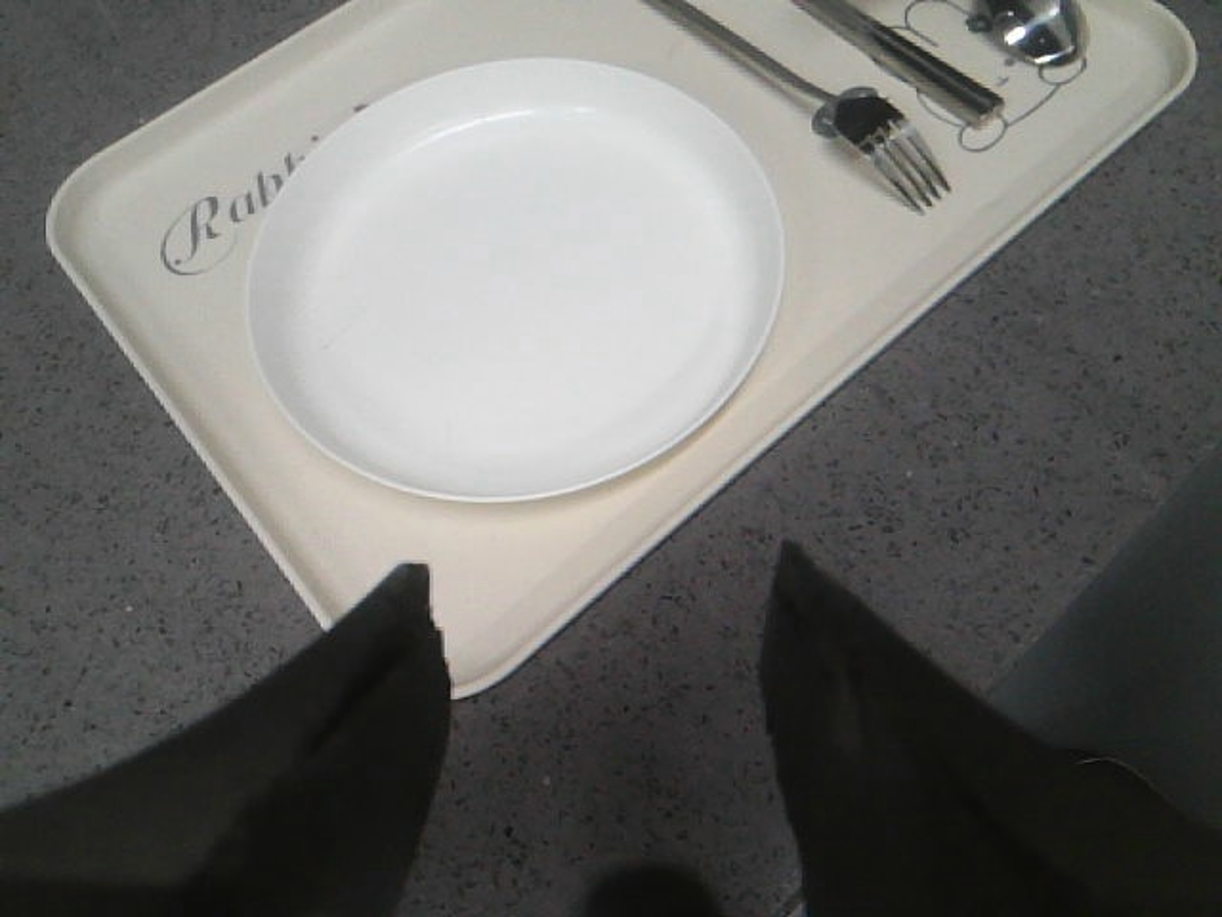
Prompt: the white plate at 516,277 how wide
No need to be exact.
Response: Around 7 inches

